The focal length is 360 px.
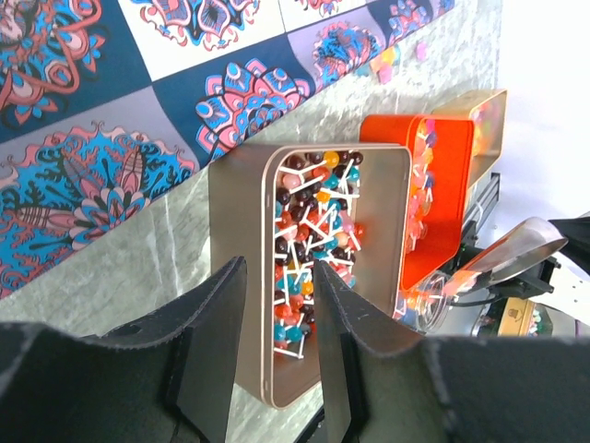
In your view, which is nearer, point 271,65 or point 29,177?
point 29,177

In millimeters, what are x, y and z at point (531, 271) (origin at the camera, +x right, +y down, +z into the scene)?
(378, 76, 567)

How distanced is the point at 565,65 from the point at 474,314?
596mm

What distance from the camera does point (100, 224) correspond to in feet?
0.58

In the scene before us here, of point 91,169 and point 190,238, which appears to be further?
point 190,238

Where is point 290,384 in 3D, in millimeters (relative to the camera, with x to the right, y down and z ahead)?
(-2, 125, 279)

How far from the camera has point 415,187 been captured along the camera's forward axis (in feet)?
1.58

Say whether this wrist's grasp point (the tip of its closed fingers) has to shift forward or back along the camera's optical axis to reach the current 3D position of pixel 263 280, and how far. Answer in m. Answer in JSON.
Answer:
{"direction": "forward", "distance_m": 0.072}

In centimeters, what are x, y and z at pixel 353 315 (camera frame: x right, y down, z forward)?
(1.5, 2.2, 8.8)

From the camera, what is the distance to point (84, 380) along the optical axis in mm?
42

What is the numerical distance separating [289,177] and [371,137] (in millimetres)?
122

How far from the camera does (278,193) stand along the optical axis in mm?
280

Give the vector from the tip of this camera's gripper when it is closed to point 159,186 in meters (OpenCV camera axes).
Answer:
(-0.068, -0.038, 0.049)

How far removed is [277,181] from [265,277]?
0.09m

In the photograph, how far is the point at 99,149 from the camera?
0.599ft

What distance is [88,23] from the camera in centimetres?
17.0

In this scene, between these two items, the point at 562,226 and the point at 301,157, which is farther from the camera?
the point at 562,226

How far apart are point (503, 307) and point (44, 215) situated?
41.03 inches

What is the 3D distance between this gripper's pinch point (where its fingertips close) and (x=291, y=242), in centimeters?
14.9

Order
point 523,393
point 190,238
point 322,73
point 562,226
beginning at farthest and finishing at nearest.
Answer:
point 562,226, point 322,73, point 190,238, point 523,393

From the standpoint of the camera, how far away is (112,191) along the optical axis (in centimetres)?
18.3

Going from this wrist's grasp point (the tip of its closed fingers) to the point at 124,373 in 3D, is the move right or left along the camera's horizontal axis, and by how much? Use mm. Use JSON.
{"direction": "left", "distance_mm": 16}

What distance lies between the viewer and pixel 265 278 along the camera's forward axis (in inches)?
8.67

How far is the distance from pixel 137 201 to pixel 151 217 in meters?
0.03

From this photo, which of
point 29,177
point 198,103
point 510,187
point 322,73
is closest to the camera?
point 29,177

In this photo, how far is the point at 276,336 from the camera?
30.9 centimetres

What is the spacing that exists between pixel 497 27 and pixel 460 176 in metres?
0.36
